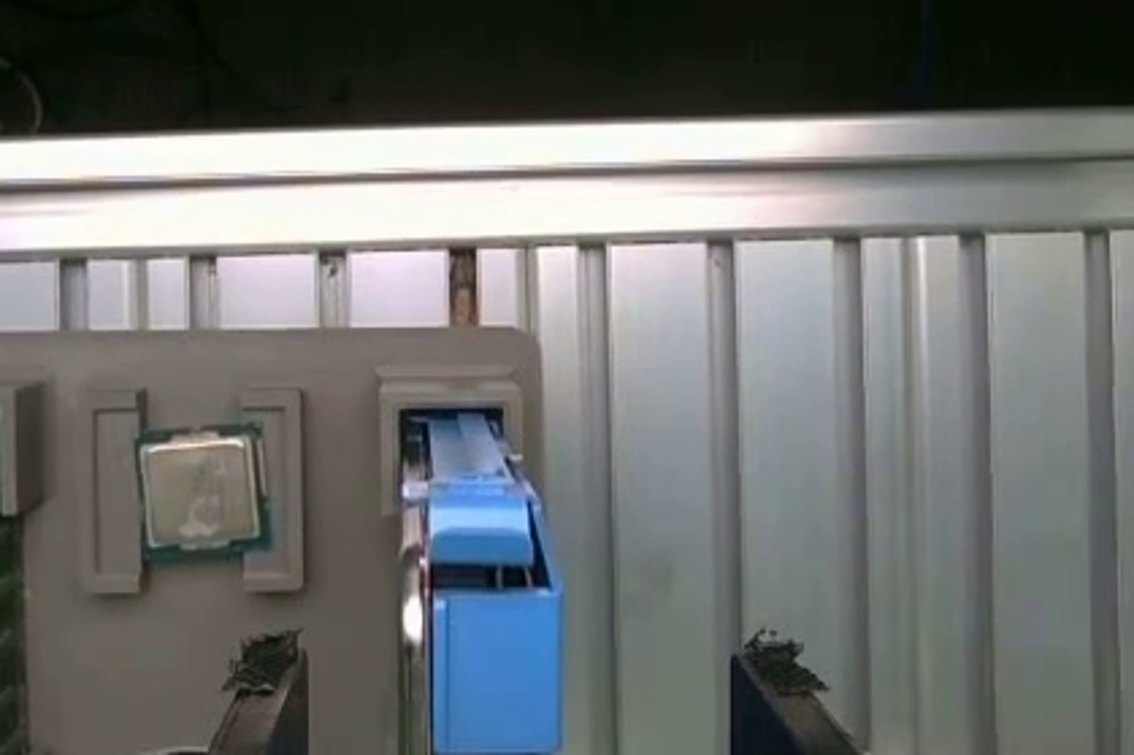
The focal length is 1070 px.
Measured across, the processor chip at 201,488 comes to 36 millimeters.
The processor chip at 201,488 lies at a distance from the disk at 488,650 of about 157 millimeters.
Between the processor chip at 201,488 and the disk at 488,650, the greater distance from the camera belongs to the processor chip.
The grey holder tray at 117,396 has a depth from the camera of 310 millimeters.
